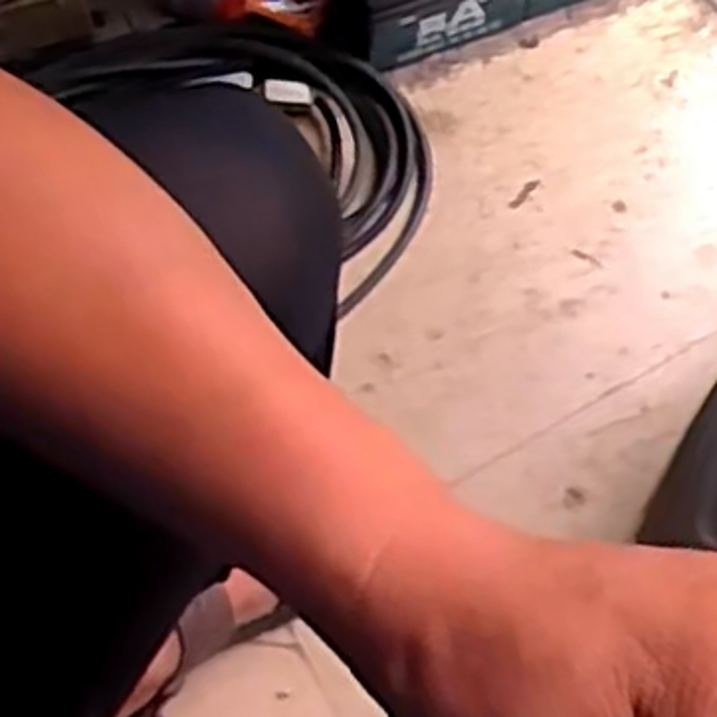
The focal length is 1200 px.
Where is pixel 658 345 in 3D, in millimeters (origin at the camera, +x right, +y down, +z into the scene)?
(243, -11, 964)

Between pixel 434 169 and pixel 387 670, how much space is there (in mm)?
771

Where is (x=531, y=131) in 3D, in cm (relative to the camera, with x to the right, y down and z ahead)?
(15.2, -19.9, 103.9)

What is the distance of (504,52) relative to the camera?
41.79 inches

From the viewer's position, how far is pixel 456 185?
1.010 metres

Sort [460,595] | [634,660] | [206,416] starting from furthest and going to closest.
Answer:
[206,416] > [460,595] > [634,660]

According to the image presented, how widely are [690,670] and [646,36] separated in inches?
36.13

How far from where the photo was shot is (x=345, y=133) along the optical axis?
3.400 ft

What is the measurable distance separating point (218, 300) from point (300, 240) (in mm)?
110

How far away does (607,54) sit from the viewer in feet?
3.476

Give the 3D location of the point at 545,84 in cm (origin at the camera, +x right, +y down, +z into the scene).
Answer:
(16.7, -24.4, 105.2)

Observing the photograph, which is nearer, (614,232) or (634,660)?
(634,660)

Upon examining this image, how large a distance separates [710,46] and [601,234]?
23.0cm

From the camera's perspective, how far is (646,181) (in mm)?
1012

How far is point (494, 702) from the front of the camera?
0.848 feet

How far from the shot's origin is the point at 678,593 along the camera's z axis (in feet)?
0.833

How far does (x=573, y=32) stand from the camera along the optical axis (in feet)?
3.492

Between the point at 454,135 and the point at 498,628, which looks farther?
the point at 454,135

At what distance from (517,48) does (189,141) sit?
0.702 meters

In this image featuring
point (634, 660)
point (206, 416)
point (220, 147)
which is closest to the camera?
point (634, 660)

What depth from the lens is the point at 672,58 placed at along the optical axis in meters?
1.067
